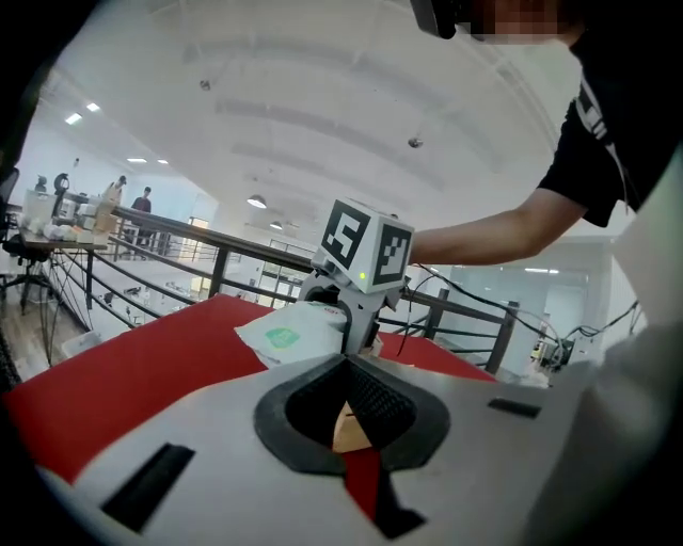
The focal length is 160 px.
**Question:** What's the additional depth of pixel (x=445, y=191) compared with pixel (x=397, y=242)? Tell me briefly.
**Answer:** 3.26 meters farther.

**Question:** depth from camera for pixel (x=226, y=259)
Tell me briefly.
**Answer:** Roughly 0.76 meters.

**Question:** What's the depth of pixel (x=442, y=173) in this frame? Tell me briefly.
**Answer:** 2.93 meters.

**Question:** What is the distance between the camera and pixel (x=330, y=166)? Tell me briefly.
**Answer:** About 3.80 meters from the camera.

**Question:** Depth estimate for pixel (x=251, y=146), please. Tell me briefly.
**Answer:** About 3.38 meters from the camera.

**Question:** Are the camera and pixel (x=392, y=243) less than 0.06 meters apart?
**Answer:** no

